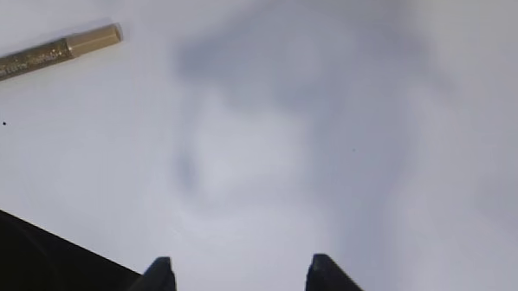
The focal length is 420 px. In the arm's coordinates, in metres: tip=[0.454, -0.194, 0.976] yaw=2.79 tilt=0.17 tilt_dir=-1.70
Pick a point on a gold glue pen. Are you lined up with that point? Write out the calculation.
Gold glue pen: pixel (42, 55)
Spot straight below the gripper: (242, 147)
Gap right in the picture ≈ -0.131 m
Gap up in the picture ≈ 0.061 m
Picture right, in the arm's axes = (cos(yaw), sin(yaw)) = (cos(2.79), sin(2.79)) = (-0.939, 0.344)
Picture up, in the arm's axes = (-sin(yaw), cos(yaw)) = (-0.344, -0.939)
Move = gap right × picture right + gap up × picture up = -0.131 × (-0.939, 0.344) + 0.061 × (-0.344, -0.939) = (0.102, -0.102) m
New position = tip + move = (0.454, -0.194) + (0.102, -0.102) = (0.556, -0.296) m
Distance to move = √(0.102² + (-0.102)²) = 0.144 m
Lined up (within 0.02 m)? 0.144 ≥ 0.02, so no
